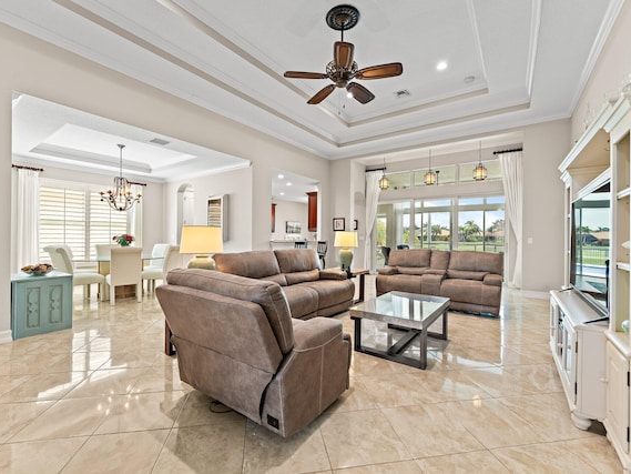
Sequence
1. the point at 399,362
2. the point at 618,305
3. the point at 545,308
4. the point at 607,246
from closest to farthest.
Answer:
the point at 618,305, the point at 607,246, the point at 399,362, the point at 545,308

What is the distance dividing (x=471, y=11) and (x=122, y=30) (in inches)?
146

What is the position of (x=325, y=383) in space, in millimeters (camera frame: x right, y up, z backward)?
(62, -919, -1879)

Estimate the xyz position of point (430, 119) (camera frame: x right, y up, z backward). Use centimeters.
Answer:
(223, 227, -580)

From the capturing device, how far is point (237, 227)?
6.33 m

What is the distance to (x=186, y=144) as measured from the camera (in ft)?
15.9

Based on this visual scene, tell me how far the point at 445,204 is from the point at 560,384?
5723 millimetres

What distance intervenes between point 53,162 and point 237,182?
13.7 feet

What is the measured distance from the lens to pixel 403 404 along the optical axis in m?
2.05

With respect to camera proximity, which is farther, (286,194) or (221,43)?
(286,194)

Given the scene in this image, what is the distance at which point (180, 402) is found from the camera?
2.03 meters

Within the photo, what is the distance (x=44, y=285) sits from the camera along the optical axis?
3.38 metres

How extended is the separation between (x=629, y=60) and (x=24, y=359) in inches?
237

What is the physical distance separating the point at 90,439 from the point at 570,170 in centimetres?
444

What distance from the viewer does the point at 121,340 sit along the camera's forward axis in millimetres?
3212

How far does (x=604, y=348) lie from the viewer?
5.67 feet

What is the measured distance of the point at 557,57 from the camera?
3614mm

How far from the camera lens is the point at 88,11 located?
2.92 m

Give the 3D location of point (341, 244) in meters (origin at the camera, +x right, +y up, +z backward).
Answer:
(0.45, -0.14, -5.32)

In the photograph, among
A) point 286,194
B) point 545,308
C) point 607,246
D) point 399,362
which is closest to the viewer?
point 607,246

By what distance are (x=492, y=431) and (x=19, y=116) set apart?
5911mm

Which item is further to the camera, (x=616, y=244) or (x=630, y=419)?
(x=616, y=244)

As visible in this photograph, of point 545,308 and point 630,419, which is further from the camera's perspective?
point 545,308
